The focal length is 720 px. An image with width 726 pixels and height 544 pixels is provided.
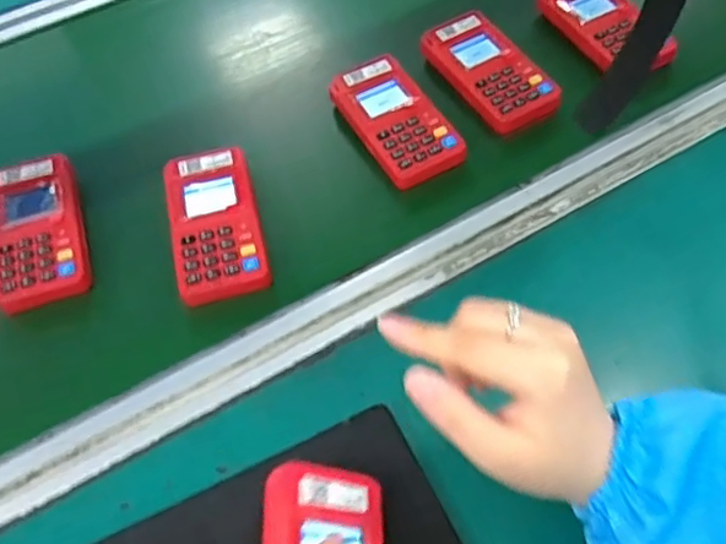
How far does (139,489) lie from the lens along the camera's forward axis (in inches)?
16.72

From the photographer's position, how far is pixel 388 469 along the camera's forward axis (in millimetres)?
406

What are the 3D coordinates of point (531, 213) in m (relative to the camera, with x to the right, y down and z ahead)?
(0.122, -0.042, 0.515)

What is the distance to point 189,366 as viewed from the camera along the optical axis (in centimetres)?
46.6

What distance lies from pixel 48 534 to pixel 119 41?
1551 mm

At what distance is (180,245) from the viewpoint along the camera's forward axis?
505mm

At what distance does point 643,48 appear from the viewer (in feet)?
1.278

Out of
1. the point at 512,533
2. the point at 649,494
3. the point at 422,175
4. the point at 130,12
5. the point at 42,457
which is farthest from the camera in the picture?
the point at 130,12

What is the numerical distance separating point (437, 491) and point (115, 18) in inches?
63.38

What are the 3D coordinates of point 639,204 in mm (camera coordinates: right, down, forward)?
(201, -49, 516)

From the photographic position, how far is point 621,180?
53.0cm

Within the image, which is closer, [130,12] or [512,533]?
[512,533]

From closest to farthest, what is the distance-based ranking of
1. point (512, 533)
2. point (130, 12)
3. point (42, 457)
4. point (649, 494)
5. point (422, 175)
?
point (649, 494) < point (512, 533) < point (42, 457) < point (422, 175) < point (130, 12)

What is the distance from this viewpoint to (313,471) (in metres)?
0.370

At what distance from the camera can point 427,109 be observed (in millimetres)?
557

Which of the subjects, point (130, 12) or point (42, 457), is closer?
point (42, 457)

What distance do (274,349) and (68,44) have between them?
4.531 feet

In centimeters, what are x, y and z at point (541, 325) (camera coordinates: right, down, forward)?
(8.2, 2.4, 32.7)

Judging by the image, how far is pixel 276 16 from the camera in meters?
2.013

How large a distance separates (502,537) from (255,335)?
200 millimetres

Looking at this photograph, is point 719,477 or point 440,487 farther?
point 440,487

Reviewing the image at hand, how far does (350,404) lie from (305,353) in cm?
4.5

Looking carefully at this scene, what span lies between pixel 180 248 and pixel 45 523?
0.190 meters
